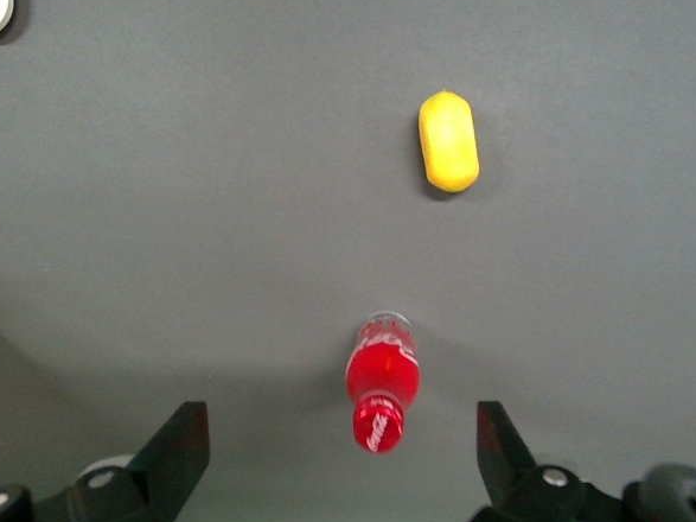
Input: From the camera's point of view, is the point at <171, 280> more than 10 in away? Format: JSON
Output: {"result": true}
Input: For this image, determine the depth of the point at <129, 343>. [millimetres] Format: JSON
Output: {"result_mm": 451}
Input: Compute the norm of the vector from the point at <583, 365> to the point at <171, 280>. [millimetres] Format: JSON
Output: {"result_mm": 396}
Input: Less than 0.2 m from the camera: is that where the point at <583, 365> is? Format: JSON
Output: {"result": false}
